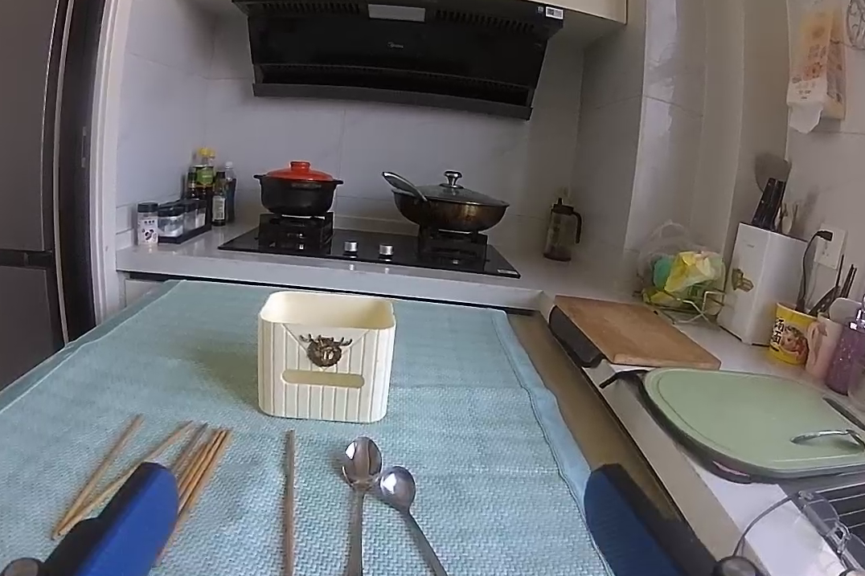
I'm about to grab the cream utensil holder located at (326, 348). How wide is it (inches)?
Around 6.2 in, I'd say.
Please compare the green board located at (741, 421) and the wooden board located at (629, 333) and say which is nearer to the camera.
The nearer one is the green board.
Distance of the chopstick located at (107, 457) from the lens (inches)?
Maybe 18.3 in.
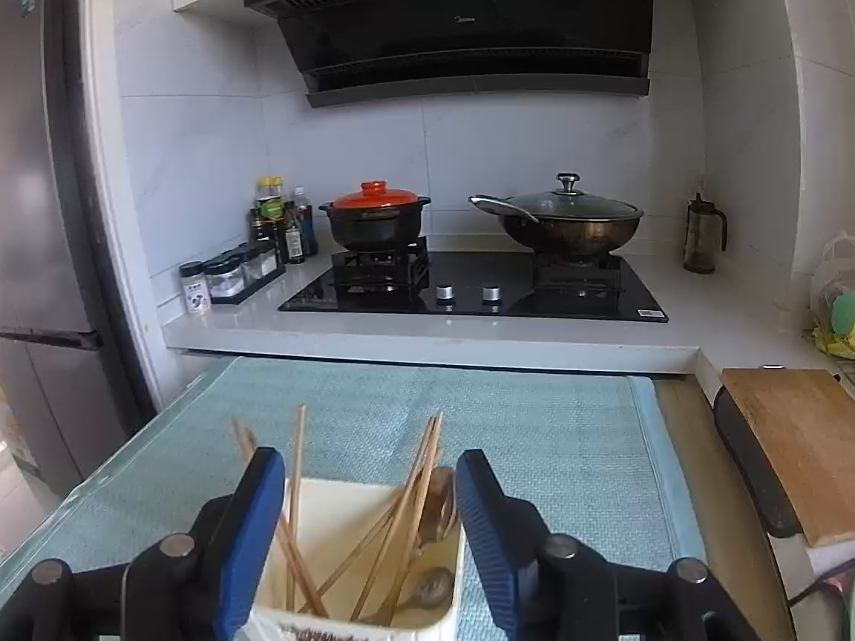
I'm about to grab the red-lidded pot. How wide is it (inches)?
Around 8.5 in, I'd say.
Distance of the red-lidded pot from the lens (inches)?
Maybe 36.7 in.
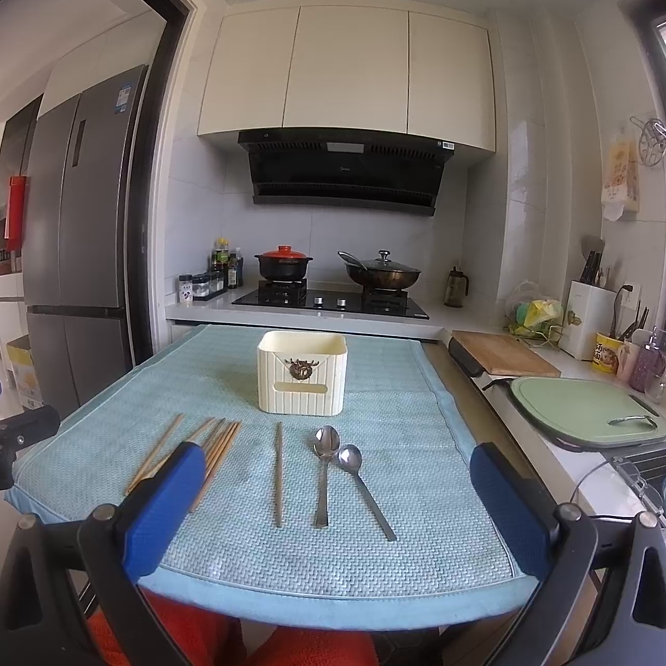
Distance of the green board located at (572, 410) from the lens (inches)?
Maybe 19.1 in.
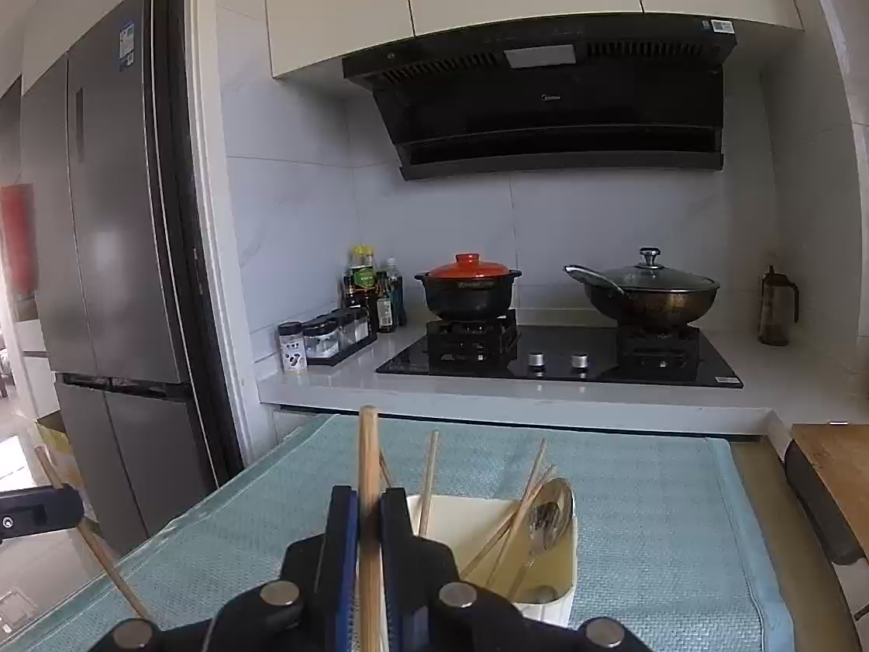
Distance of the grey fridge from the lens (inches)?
Maybe 45.8 in.
